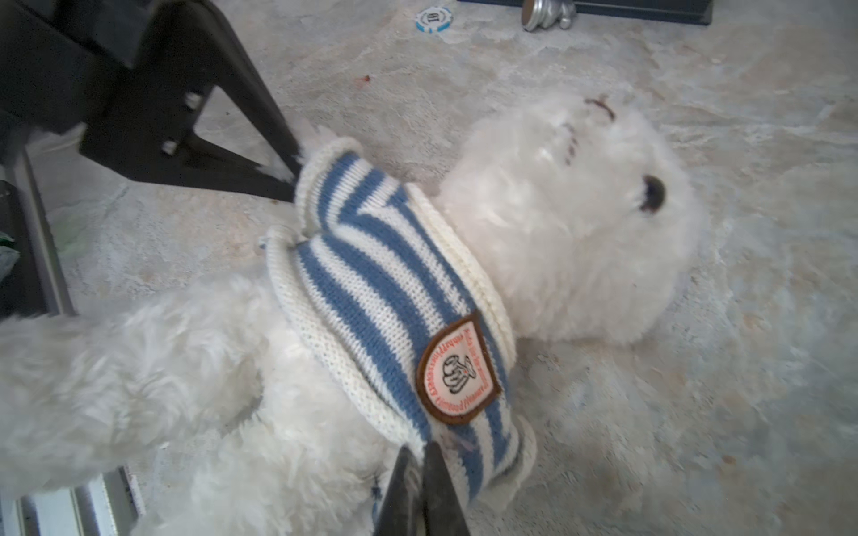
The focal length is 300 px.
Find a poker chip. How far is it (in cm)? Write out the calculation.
Location: (433, 19)
Edge pixels: (415, 22), (452, 17)
Size in pixels = √((452 − 415)² + (22 − 17)²) = 37 px
Real size ≈ 3.9 cm
Depth = focal length × real size / size in pixels = 300 × 3.9 / 37 = 31.6 cm
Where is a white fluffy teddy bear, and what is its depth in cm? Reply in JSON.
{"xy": [371, 332], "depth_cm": 10.0}
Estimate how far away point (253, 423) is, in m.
0.112
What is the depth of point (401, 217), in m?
0.126
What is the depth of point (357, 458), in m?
0.105
